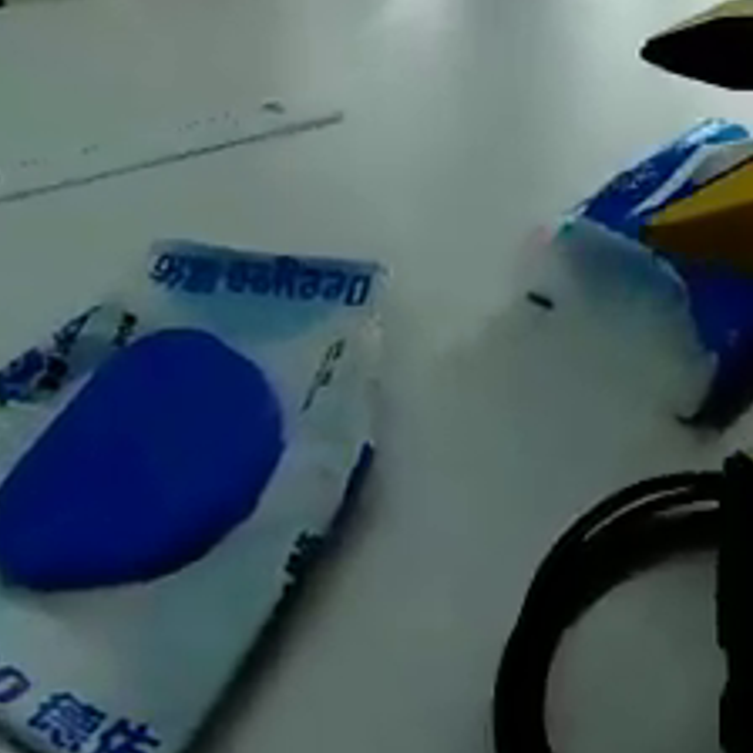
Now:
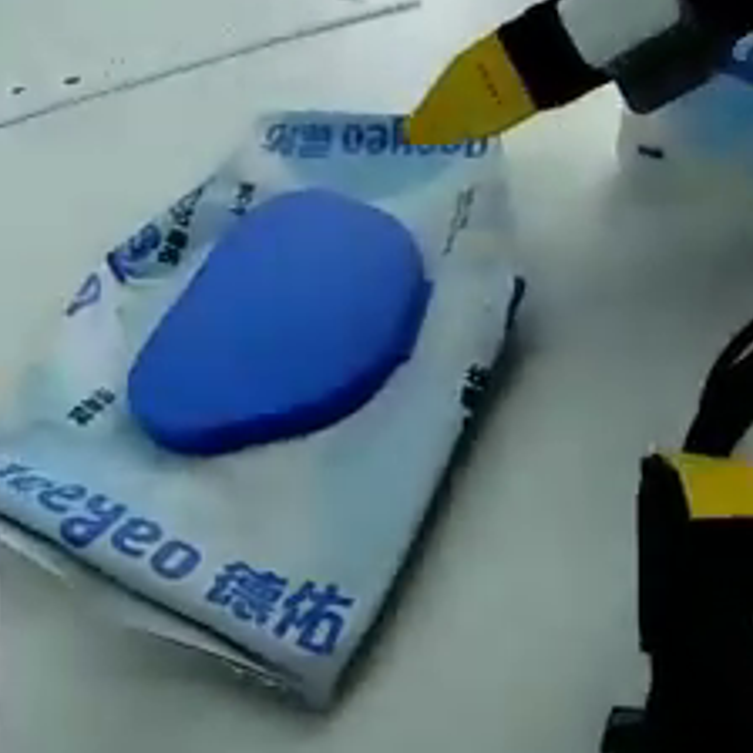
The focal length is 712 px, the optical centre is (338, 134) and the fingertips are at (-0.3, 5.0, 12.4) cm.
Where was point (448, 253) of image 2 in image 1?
[306, 410]
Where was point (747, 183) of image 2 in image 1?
[638, 338]
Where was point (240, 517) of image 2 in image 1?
[71, 651]
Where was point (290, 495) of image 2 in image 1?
[119, 637]
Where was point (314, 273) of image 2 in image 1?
[176, 418]
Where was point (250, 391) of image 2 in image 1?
[98, 531]
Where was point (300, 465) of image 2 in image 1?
[132, 609]
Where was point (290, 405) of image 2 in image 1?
[133, 549]
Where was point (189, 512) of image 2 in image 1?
[26, 641]
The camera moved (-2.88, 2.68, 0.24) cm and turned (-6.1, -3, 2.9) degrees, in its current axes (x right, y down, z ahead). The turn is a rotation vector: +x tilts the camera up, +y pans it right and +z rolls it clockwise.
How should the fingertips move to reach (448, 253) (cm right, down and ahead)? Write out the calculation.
Same point in image 1: (306, 410)
Lens distortion: small
With the camera's turn undone = (306, 410) rotated by (6.1, 3, -2.9) degrees = (355, 326)
Disparity in x = 355 - 448 = -93 px
Pixels from centre = 355 - 338 = 17 px
Depth = (focal length * move right - pixels from centre * move ahead) / disparity = (712 * (-2.88) - 17 * 0.24) / (-93) = (-2050.56 - 4.08) / (-93) = -2054.64 / (-93) = 22.1 cm
Right of the camera: about 3.5 cm
Down from the camera: about 3.8 cm
Offset = (right, down, depth) - fingertips = (3.5, 3.8, 22.1) - (-0.3, 5.0, 12.4) = (3.8, -1.2, 9.7) cm
Would the fingertips close on that exact spot? no
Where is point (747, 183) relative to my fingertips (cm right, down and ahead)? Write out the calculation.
Same point in image 1: (638, 338)
Lens distortion: too large to triangulate
Depth by eye: about 23.6 cm
Right of the camera: about 15.5 cm
Down from the camera: about 1.8 cm
Offset = (right, down, depth) - fingertips = (15.5, 1.8, 23.6) - (-0.3, 5.0, 12.4) = (15.8, -3.2, 11.2) cm
Would the fingertips close on that exact spot? no
